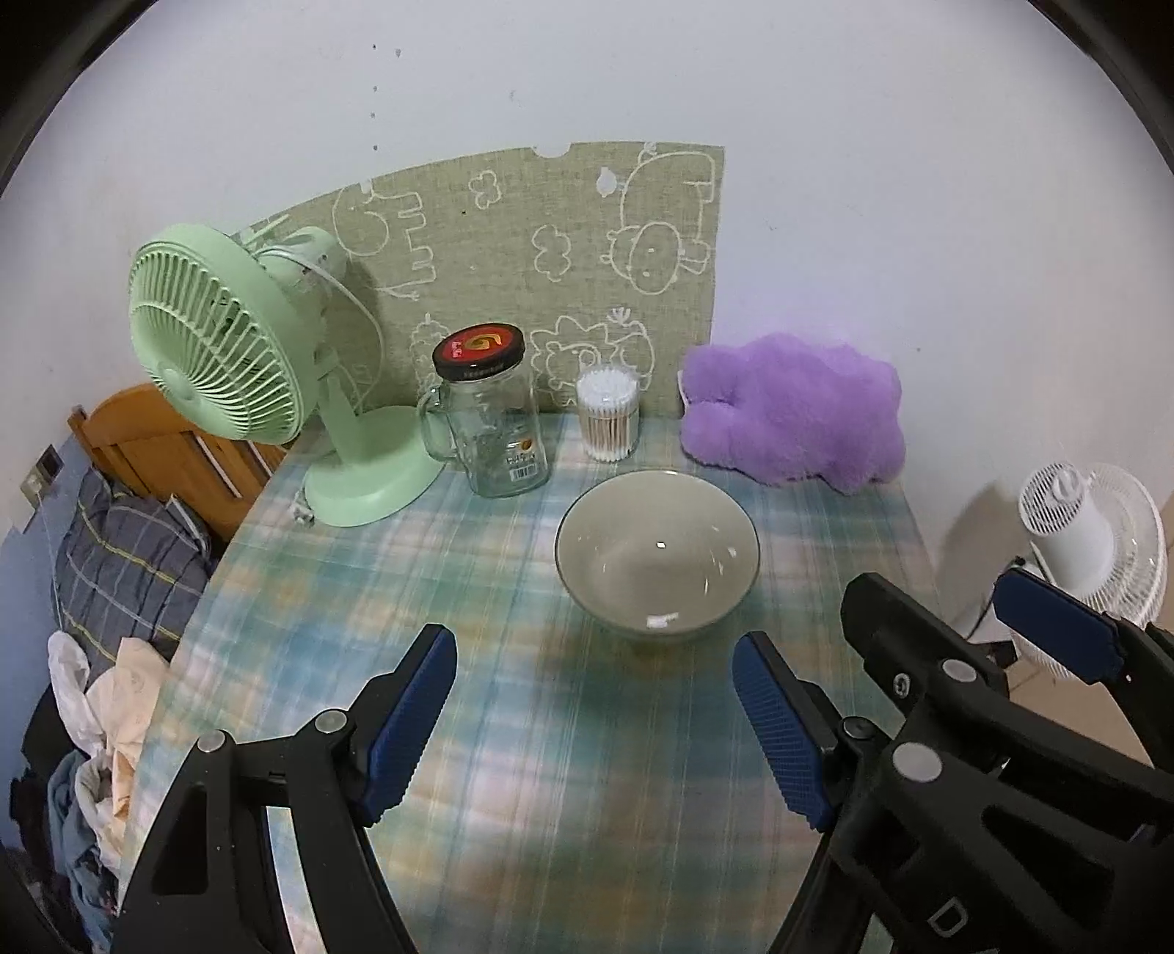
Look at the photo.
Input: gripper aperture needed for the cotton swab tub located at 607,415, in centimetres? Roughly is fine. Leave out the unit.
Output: 5
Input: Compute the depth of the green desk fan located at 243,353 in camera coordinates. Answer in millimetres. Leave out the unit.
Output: 207
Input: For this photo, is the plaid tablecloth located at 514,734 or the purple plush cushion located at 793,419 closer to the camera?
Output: plaid tablecloth
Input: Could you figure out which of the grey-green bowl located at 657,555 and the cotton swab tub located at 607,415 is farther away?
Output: cotton swab tub
